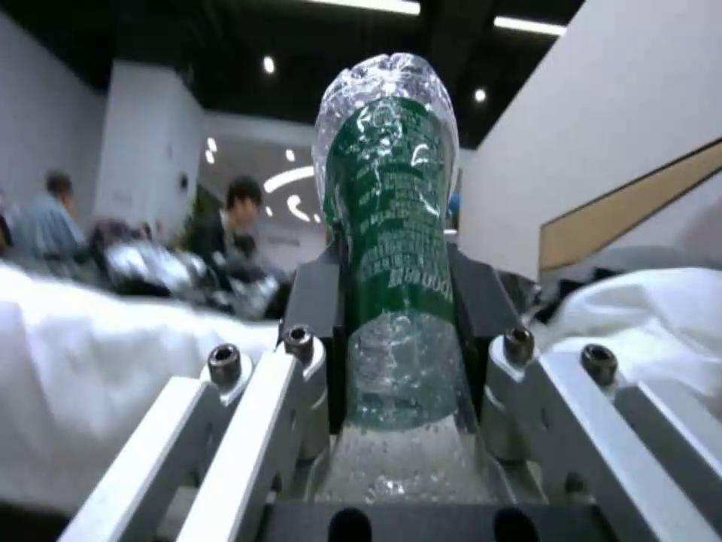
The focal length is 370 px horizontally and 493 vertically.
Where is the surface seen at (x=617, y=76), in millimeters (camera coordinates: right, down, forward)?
(1123, -644, 1581)

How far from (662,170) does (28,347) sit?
173.8cm

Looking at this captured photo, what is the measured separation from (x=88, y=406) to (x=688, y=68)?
1.755 meters

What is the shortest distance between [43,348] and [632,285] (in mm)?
962

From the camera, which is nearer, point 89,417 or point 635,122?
point 89,417

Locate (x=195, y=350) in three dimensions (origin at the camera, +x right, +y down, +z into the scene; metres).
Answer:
(-0.234, 0.082, 0.515)

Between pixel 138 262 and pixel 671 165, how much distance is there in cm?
160.3

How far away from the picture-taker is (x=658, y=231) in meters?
1.263

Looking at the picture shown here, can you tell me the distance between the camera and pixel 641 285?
0.660 metres

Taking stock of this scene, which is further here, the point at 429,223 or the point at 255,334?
the point at 255,334

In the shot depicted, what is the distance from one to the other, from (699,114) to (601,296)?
848 millimetres

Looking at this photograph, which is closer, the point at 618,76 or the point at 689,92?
the point at 689,92

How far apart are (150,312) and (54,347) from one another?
12.2cm

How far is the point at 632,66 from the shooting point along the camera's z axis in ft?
4.880

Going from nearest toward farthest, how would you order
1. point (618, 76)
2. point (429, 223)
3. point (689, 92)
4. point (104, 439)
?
1. point (429, 223)
2. point (104, 439)
3. point (689, 92)
4. point (618, 76)

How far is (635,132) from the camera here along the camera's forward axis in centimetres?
143.6

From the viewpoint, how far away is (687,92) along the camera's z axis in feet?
3.948

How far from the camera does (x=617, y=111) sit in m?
1.559

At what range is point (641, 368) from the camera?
0.521 metres

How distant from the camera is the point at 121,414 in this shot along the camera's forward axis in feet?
1.600

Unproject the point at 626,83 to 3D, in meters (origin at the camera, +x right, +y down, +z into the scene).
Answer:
(1.116, -0.594, 1.517)

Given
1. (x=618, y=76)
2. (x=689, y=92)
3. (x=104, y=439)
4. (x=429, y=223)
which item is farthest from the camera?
(x=618, y=76)

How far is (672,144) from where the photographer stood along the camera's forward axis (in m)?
1.240
